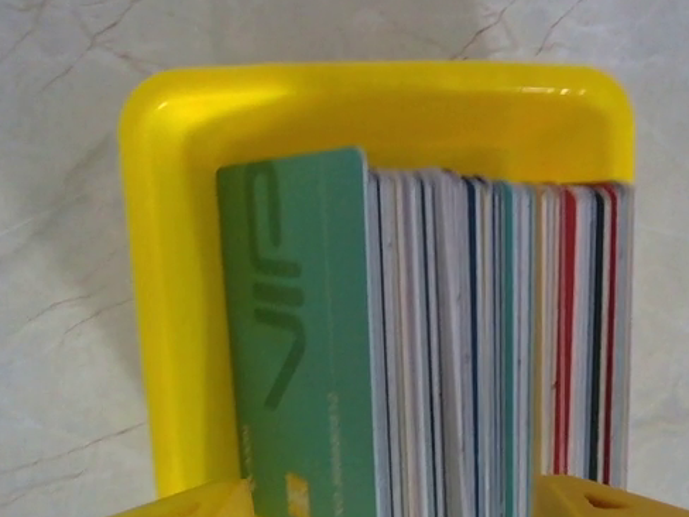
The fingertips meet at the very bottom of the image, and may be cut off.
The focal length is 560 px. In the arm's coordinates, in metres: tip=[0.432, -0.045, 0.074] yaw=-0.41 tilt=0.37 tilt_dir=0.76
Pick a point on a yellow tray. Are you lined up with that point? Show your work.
Yellow tray: pixel (362, 100)
Going straight down, the gripper lands at: (384, 484)
Error right in the picture ≈ -0.002 m
Error up in the picture ≈ 0.070 m
Picture right, in the arm's axes = (cos(yaw), sin(yaw)) = (cos(-0.41), sin(-0.41)) = (0.917, -0.399)
Picture up, in the arm's axes = (-sin(yaw), cos(yaw)) = (0.399, 0.917)
Move = error right × picture right + error up × picture up = -0.002 × (0.917, -0.399) + 0.070 × (0.399, 0.917) = (0.026, 0.065) m
Target = tip + move = (0.432, -0.045) + (0.026, 0.065) = (0.458, 0.020) m
Distance to move = √(0.026² + 0.065²) = 0.070 m
Lined up (within 0.02 m)? 0.070 ≥ 0.02, so no
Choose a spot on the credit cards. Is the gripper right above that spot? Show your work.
Credit cards: pixel (489, 383)
Going straight down, the gripper lands at: (384, 484)
Error right in the picture ≈ 0.019 m
Error up in the picture ≈ 0.018 m
Picture right, in the arm's axes = (cos(yaw), sin(yaw)) = (cos(-0.41), sin(-0.41)) = (0.917, -0.399)
Picture up, in the arm's axes = (-sin(yaw), cos(yaw)) = (0.399, 0.917)
Move = error right × picture right + error up × picture up = 0.019 × (0.917, -0.399) + 0.018 × (0.399, 0.917) = (0.025, 0.009) m
Target = tip + move = (0.432, -0.045) + (0.025, 0.009) = (0.457, -0.036) m
Distance to move = √(0.025² + 0.009²) = 0.027 m
Lined up (within 0.02 m)? 0.027 ≥ 0.02, so no
